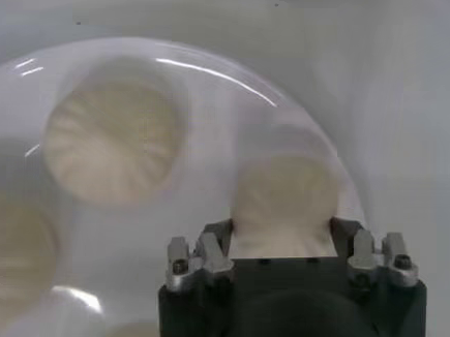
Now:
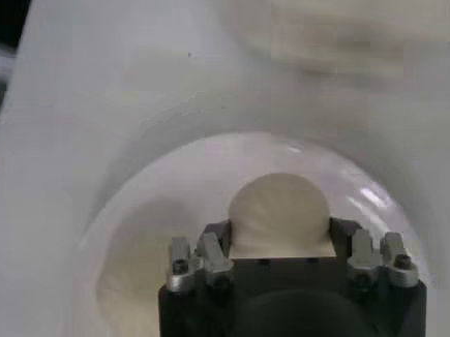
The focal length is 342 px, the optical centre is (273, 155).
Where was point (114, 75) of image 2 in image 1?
out of view
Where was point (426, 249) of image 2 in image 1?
[350, 169]
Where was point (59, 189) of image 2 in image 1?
out of view
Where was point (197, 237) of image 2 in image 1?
[56, 186]
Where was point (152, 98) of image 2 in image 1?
out of view
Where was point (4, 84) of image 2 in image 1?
out of view
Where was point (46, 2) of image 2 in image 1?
out of view
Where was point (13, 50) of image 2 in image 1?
out of view
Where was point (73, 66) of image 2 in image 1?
out of view
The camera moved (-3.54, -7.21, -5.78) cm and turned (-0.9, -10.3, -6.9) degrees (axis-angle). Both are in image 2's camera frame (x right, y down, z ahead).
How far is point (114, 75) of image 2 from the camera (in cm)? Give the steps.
In image 1: out of view, so can't triangulate
Depth by eye ≈ 32.5 cm
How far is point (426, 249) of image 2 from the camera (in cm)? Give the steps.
In image 1: (350, 169)
Lens distortion: small
With the camera's turn undone = (350, 169) rotated by (0.9, 10.3, 6.9) degrees = (416, 178)
Parallax in y = 178 - 249 = -71 px
Pixels from centre = 178 - 155 = 23 px
Depth = (focal length * move down - pixels from centre * move ahead) / parallax = (342 * (-7.21) - 23 * (-5.78)) / (-71) = (-2465.82 - (-132.94)) / (-71) = -2332.88 / (-71) = 32.9 cm
